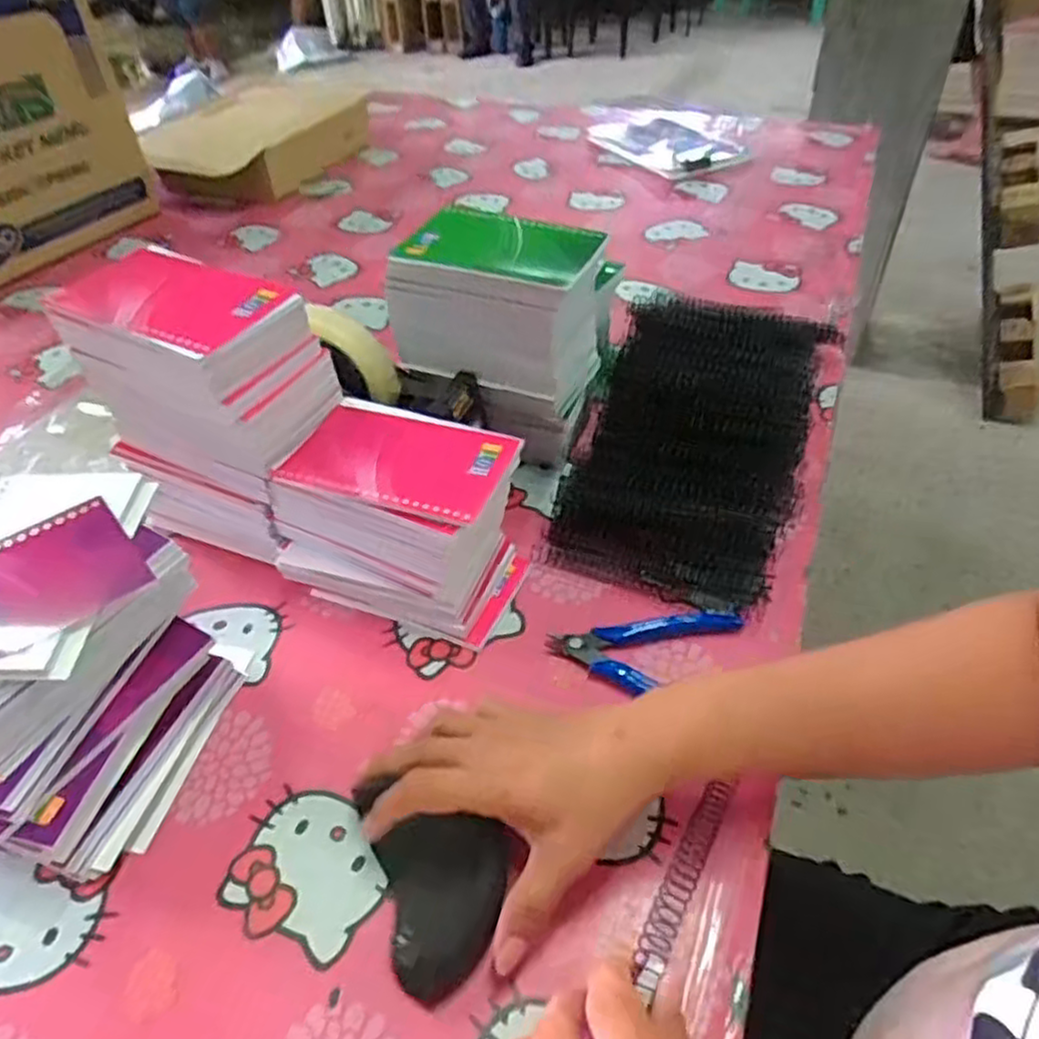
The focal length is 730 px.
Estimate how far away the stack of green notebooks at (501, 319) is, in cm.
55.8
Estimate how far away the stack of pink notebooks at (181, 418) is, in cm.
49.5
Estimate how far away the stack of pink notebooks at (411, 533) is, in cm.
48.6
